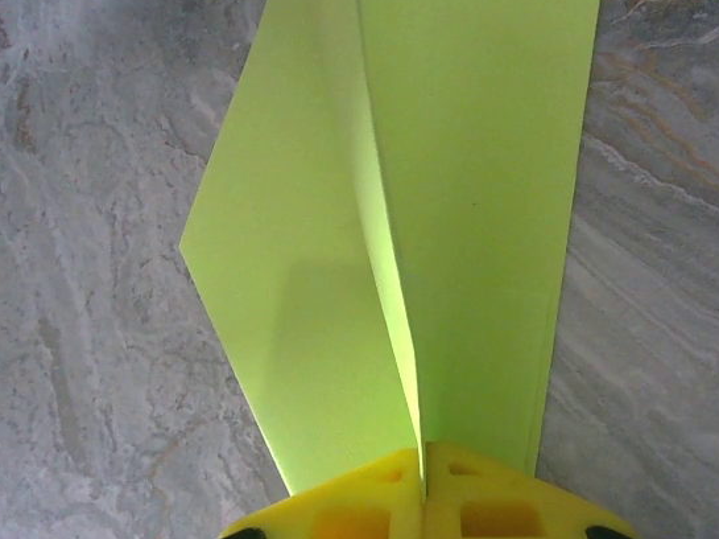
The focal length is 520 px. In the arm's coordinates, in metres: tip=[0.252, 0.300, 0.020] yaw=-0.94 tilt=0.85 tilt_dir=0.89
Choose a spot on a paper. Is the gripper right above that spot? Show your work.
Paper: pixel (375, 237)
Going straight down, the gripper lands at: (432, 473)
Gap right in the image ≈ -0.010 m
Gap up in the image ≈ 0.048 m
Image right, in the arm's axes = (cos(yaw), sin(yaw)) = (cos(-0.94), sin(-0.94)) = (0.590, -0.808)
Image up, in the arm's axes = (-sin(yaw), cos(yaw)) = (0.808, 0.590)
Move = gap right * image right + gap up * image up = -0.010 * (0.590, -0.808) + 0.048 * (0.808, 0.590) = (0.033, 0.036) m
Target = tip + move = (0.252, 0.300) + (0.033, 0.036) = (0.285, 0.336) m
Length of the move = sqrt(0.033^2 + 0.036^2) = 0.049 m
Lined up (within 0.02 m)? 0.049 >= 0.02, so no
